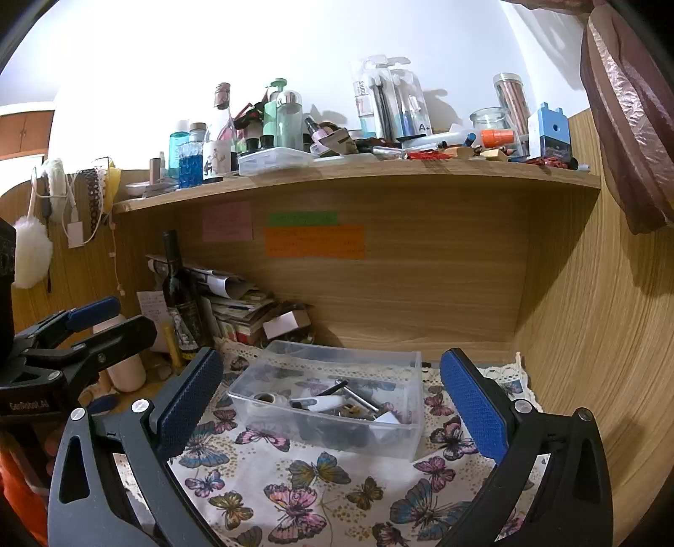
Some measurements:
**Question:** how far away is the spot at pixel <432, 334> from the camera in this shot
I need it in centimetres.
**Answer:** About 48.0 centimetres from the camera.

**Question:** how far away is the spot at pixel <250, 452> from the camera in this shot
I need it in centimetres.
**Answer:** About 28.5 centimetres from the camera.

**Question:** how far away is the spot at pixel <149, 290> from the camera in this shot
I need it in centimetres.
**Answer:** About 49.2 centimetres from the camera.

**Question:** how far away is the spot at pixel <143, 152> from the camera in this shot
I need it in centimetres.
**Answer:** About 58.8 centimetres from the camera.

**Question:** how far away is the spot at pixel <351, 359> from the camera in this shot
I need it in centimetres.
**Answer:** About 43.7 centimetres from the camera.

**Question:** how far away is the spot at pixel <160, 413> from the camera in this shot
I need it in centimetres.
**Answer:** About 6.1 centimetres from the camera.

